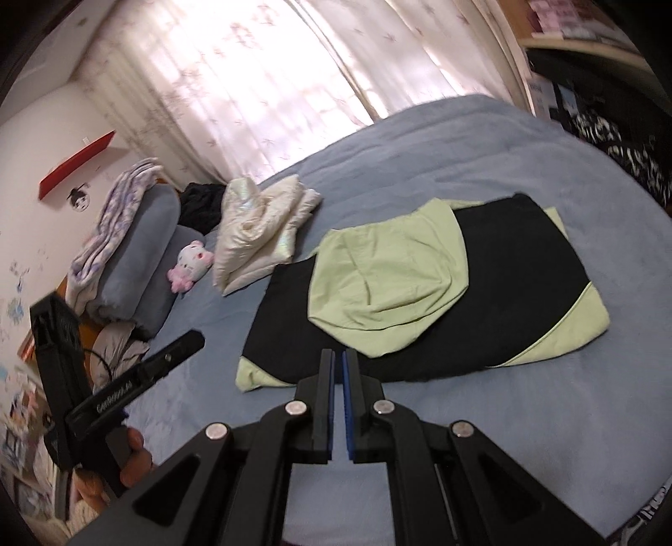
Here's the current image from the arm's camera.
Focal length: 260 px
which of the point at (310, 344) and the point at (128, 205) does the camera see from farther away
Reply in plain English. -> In terms of distance to the camera, between the point at (310, 344) and the point at (128, 205) the larger belongs to the point at (128, 205).
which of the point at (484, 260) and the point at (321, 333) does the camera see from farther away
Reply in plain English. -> In terms of distance to the camera, between the point at (484, 260) and the point at (321, 333) the larger belongs to the point at (321, 333).
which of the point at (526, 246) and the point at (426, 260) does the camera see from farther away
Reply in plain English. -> In terms of distance to the camera, between the point at (526, 246) and the point at (426, 260) the larger belongs to the point at (426, 260).
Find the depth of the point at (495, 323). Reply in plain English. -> The distance from the camera to the point at (495, 323) is 25.8 centimeters.
